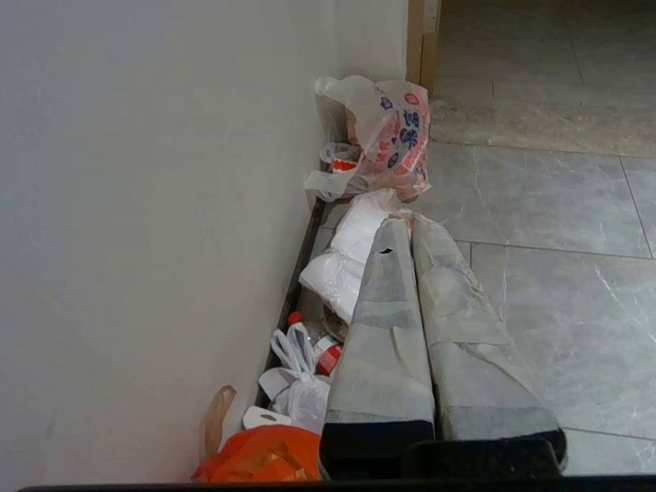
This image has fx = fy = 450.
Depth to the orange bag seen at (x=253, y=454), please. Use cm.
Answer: 48.2 cm
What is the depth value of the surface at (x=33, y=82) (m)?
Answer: 0.295 m
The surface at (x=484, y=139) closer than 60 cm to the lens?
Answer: no
